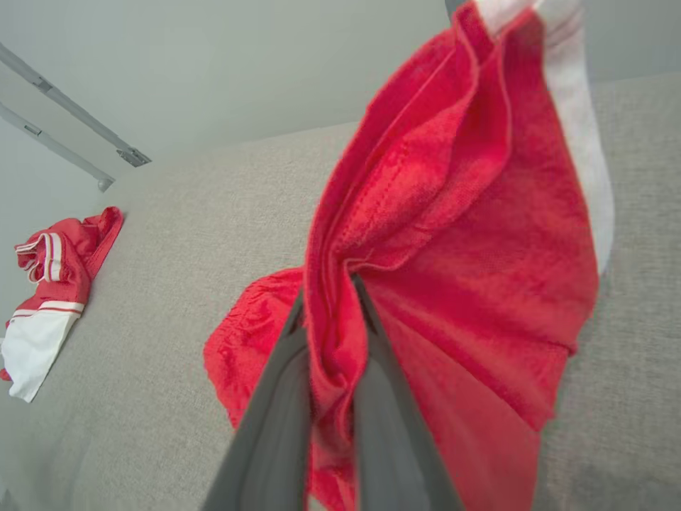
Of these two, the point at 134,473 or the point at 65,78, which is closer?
the point at 134,473

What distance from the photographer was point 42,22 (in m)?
0.570

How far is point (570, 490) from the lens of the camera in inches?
5.59

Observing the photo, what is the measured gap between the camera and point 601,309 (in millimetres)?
165

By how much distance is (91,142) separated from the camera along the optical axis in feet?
2.776

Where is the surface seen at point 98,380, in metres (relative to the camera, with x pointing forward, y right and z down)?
(0.320, -0.232, 0.121)

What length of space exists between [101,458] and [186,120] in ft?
2.250

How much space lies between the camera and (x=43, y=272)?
0.426m

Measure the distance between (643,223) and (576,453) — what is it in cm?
11.1

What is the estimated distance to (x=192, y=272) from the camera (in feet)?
1.049

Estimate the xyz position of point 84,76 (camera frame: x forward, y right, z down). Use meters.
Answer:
(0.686, -0.534, -0.375)

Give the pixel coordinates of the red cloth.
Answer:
[469,249]

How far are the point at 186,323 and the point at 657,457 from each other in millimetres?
297

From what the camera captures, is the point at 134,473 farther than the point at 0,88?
No

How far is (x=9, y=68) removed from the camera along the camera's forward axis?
2.280 ft

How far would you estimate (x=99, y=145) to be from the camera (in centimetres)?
86.2

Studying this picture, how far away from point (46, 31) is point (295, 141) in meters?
0.630

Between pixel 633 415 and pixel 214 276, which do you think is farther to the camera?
pixel 214 276
